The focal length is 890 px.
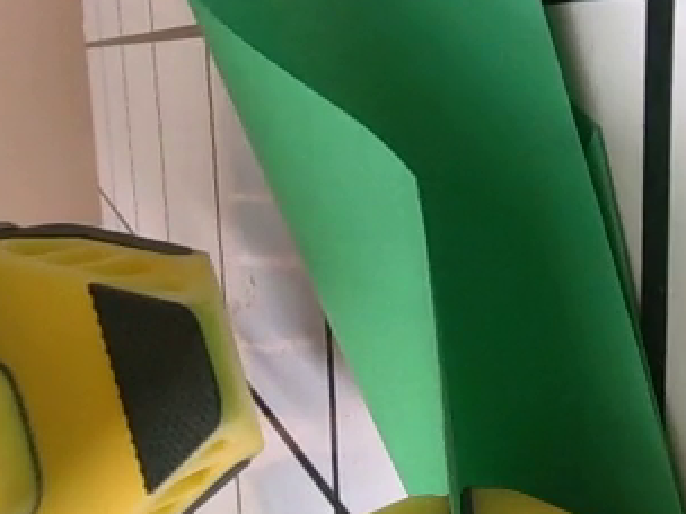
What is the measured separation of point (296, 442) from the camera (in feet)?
0.71

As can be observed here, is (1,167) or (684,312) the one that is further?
(1,167)

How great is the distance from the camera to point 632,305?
8.7 centimetres

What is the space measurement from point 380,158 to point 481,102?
2.1cm

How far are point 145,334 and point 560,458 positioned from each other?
0.186 feet

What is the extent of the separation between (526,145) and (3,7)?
62.9cm

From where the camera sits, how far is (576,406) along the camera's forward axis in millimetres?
94

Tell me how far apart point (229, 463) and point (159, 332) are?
0.079ft

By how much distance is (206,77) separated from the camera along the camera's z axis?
269mm

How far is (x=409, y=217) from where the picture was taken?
11.8 cm

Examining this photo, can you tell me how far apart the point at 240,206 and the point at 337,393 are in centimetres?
8.0

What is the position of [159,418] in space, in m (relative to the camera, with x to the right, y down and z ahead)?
(-0.024, 0.021, 0.123)

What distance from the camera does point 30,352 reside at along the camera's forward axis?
14.1cm

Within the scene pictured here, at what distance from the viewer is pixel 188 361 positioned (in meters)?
0.12

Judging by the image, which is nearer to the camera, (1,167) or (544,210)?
(544,210)

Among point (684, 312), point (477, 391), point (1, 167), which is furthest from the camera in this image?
point (1, 167)

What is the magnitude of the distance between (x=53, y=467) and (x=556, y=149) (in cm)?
9.3

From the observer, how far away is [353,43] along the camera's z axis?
13.0 centimetres

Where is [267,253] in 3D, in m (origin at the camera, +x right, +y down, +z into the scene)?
(-0.018, -0.001, 0.222)

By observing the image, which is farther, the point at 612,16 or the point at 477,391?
the point at 477,391

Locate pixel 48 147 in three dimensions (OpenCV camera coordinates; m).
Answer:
(-0.212, -0.081, 0.672)

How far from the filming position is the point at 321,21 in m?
0.14

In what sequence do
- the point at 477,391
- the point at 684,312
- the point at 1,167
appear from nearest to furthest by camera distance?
1. the point at 684,312
2. the point at 477,391
3. the point at 1,167
